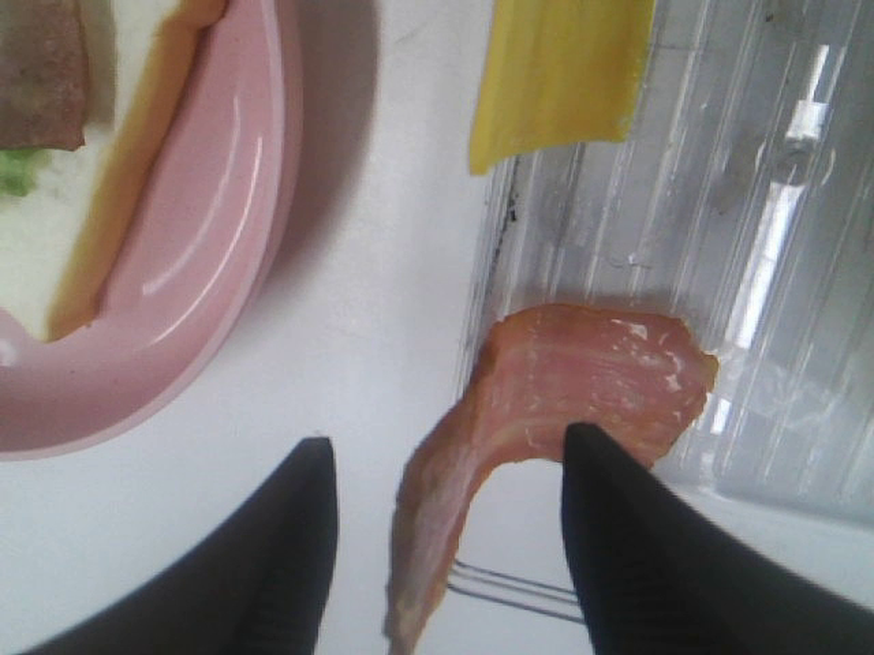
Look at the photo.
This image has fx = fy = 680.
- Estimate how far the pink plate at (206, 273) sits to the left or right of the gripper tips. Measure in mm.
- Just about 62 mm to the left.
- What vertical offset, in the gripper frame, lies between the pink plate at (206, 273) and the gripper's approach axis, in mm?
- A correction of 12 mm up.
